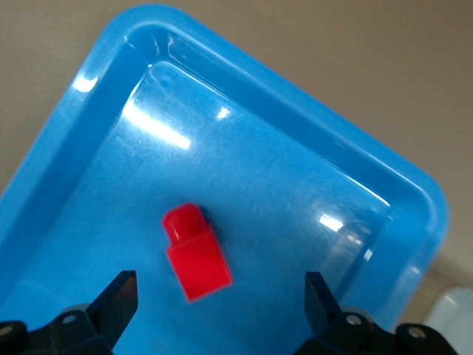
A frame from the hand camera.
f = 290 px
1. I'd like to know the distance between the red block at pixel x=196, y=253 and the blue tray at pixel x=295, y=99.
1: 4 cm
2: 7 cm
3: 12 cm
4: 2 cm
3
2. What would you say the width of the red block is?
1: 12 cm
2: 23 cm
3: 6 cm
4: 3 cm
4
3. Report the longest visible dimension of the red block.
1: 11 cm
2: 6 cm
2
4. Quick one: depth of the blue tray?
1: 12 cm
2: 18 cm
2
